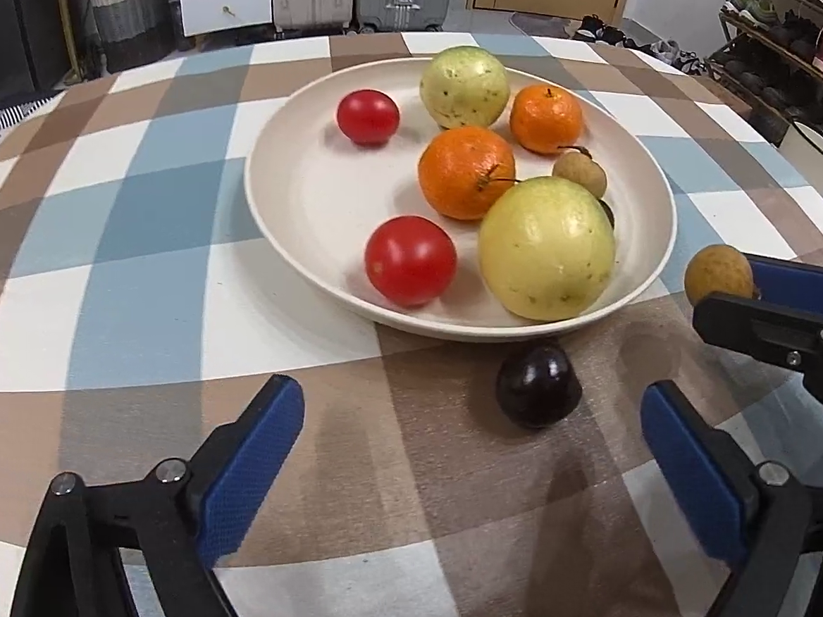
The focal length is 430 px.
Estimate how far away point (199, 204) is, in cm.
17.7
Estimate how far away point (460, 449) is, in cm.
12.7
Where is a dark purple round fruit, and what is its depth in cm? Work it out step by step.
Pixel: (539, 389)
Opposite edges: (498, 403), (574, 370)
Size in the image = √((574 − 498)² + (403 − 370)²) = 83 px
Actual size ≈ 2.5 cm
Depth = focal length × actual size ÷ size in the image = 430 × 2.5 ÷ 83 = 13.0 cm
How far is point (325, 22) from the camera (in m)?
1.33
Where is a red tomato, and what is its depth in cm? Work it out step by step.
Pixel: (410, 256)
Opposite edges: (378, 227), (442, 292)
Size in the image = √((442 − 378)² + (292 − 227)²) = 91 px
Actual size ≈ 3.1 cm
Depth = focal length × actual size ÷ size in the image = 430 × 3.1 ÷ 91 = 14.6 cm
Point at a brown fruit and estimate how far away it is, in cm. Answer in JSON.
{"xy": [719, 269], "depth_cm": 13.2}
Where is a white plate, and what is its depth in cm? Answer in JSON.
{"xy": [320, 192], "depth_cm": 19.0}
